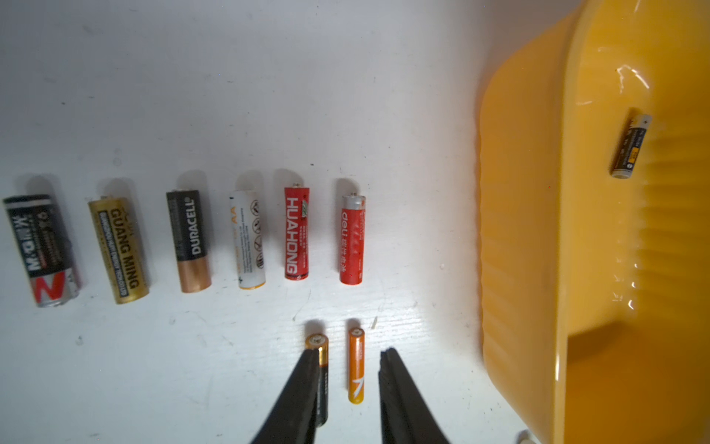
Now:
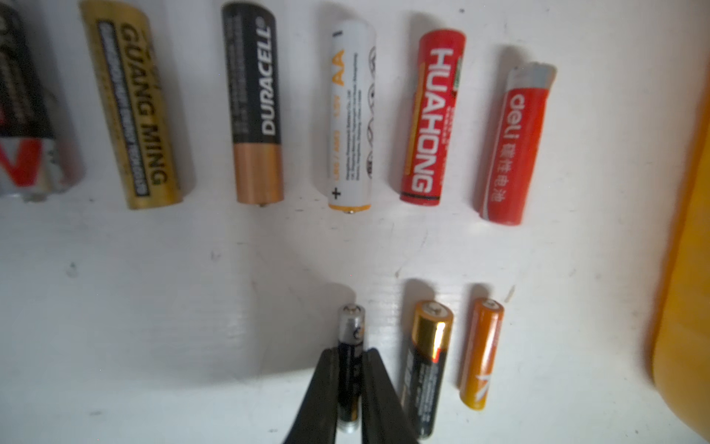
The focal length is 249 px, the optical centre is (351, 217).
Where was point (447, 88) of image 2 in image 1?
[298, 217]
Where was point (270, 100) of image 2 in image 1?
[196, 235]
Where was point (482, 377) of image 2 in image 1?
[357, 381]
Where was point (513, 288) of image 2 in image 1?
[375, 319]
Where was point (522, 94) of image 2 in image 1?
[346, 212]
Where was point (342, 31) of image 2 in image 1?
[233, 197]
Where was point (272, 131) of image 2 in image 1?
[199, 251]
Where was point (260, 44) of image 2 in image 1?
[187, 210]
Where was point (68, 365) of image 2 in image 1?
[76, 403]
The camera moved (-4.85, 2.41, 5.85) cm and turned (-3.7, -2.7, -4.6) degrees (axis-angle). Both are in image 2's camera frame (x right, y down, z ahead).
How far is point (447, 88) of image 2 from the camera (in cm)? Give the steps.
In image 1: (298, 217)
Lens distortion: small, but non-square pixels can throw off triangulation
Depth by eye ≈ 7.1 cm
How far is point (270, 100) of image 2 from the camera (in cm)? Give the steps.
In image 1: (196, 235)
Lens distortion: small
With the camera's turn undone = (196, 235) rotated by (3.7, 2.7, 4.6) degrees = (212, 207)
Shift in y = 207 - 100 = 107 px
Pixels from centre = 207 - 217 = -10 px
Depth = (focal length * move down - pixels from centre * move ahead) / shift = (249 * 2.41 - (-10) * 5.85) / 107 = (600.09 - (-58.5)) / 107 = 658.59 / 107 = 6.2 cm
